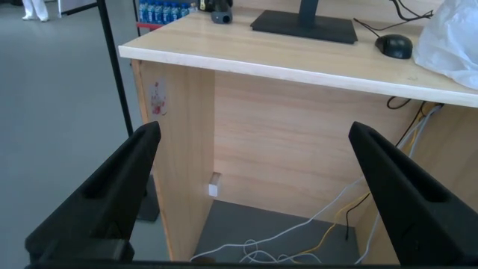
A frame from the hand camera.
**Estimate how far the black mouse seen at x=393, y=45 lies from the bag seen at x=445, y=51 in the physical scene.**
0.087 meters

